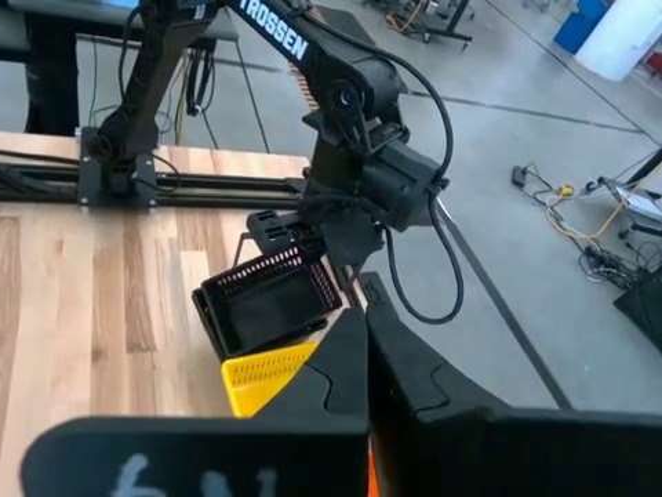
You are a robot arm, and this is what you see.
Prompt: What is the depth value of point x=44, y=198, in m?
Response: Somewhere near 0.715 m.

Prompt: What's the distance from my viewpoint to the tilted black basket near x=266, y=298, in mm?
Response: Roughly 573 mm from the viewpoint.

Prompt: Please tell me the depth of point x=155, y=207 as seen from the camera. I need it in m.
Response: Close to 0.781 m.

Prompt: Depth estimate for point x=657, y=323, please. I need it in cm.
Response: About 250.8 cm from the camera.

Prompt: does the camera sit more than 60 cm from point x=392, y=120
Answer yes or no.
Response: No.

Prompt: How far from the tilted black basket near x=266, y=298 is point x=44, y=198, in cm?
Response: Around 44.1 cm, point to point.

